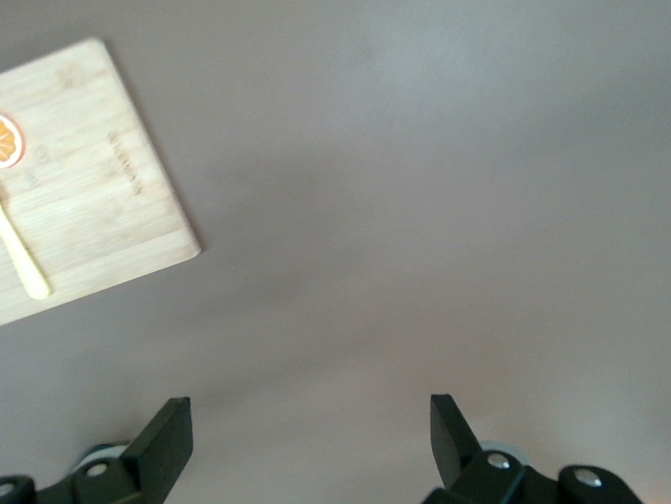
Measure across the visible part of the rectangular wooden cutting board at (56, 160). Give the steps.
Actual size ≈ 24.5 cm
Edge pixels: (23, 65), (101, 289)
Apparent size = √((101 - 23)² + (289 - 65)²) = 237 px
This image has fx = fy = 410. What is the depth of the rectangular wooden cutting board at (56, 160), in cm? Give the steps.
Depth = focal length × actual size / apparent size = 410 × 24.5 / 237 = 42.4 cm
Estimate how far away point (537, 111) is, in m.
0.44
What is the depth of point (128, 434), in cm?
55.0
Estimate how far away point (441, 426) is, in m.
0.13
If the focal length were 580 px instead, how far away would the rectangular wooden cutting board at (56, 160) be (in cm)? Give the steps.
Depth = focal length × actual size / apparent size = 580 × 24.5 / 237 = 60.0 cm
